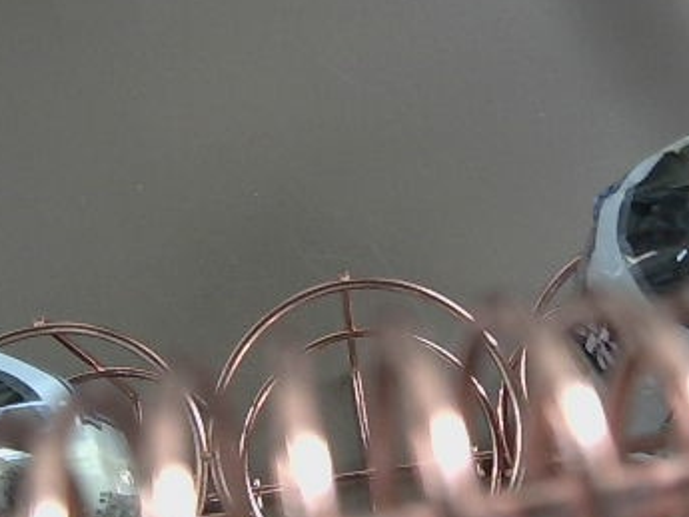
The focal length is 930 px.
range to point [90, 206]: 0.401 meters.
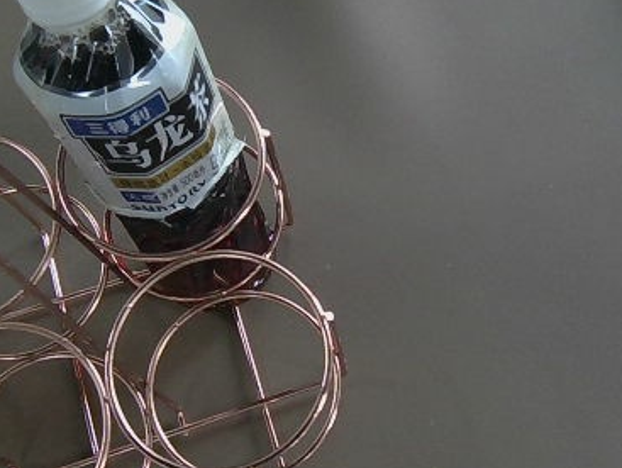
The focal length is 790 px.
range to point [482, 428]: 0.391 meters.
